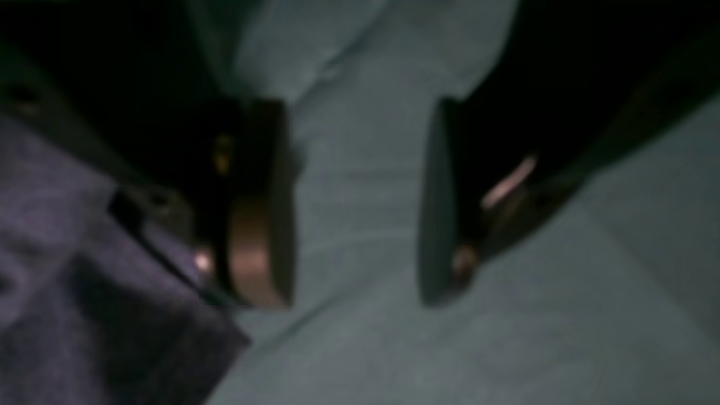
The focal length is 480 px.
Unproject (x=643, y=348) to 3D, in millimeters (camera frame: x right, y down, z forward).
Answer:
(108, 56, 193)

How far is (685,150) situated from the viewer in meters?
0.191

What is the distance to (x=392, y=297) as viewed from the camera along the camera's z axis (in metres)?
0.192

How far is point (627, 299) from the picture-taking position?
0.631 ft

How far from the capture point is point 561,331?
0.632ft

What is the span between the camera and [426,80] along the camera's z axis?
0.187 m

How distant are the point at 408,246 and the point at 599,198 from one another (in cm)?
7.4

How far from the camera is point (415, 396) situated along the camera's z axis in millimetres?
193

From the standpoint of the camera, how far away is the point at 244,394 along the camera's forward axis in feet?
0.632

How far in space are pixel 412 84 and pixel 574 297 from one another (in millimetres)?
104

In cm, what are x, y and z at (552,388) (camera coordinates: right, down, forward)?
(7.5, 7.4, 19.4)

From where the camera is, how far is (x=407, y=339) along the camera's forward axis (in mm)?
192

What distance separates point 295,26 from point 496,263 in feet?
0.395

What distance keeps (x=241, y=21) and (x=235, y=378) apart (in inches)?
5.47

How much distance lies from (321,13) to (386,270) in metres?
0.102

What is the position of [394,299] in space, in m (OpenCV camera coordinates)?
(0.014, 0.040, 0.192)

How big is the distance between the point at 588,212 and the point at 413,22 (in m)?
0.099

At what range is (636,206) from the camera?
191mm
